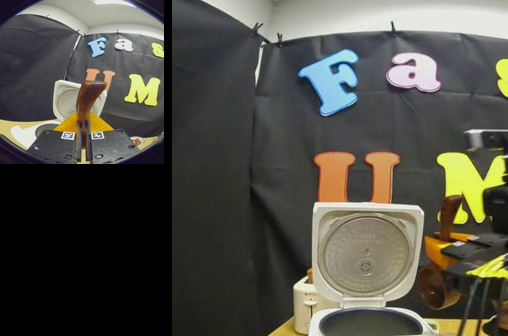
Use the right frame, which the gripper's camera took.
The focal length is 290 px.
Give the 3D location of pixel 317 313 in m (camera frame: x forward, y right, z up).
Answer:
(0.476, -0.044, -0.321)

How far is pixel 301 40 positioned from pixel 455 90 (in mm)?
744

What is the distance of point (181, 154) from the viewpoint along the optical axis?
2.635 feet

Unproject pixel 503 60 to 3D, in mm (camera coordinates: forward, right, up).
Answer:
(981, 683, 574)

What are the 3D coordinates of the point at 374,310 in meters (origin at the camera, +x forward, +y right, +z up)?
(0.522, 0.077, -0.342)

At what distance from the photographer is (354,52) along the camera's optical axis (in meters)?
1.16

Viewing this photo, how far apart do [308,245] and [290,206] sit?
17.7 cm

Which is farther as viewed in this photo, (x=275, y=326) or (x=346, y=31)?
(x=346, y=31)

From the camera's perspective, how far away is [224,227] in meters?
0.90

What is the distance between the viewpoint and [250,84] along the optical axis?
1.10 metres

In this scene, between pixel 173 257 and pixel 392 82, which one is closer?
pixel 173 257

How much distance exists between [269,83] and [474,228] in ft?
3.43

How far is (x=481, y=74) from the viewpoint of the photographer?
0.99 meters

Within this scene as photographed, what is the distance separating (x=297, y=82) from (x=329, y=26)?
47.4 centimetres

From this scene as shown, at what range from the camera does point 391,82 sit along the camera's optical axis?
108.2 centimetres

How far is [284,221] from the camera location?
1.00m

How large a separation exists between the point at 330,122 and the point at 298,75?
1.036 ft

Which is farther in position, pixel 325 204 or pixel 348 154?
pixel 348 154

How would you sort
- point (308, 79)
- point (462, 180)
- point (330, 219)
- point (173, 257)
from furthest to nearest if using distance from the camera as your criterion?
point (308, 79)
point (462, 180)
point (173, 257)
point (330, 219)

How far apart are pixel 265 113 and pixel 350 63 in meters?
0.43

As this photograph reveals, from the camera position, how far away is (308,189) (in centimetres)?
103.7

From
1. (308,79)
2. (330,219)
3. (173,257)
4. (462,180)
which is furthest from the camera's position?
(308,79)

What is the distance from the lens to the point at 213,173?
905 mm
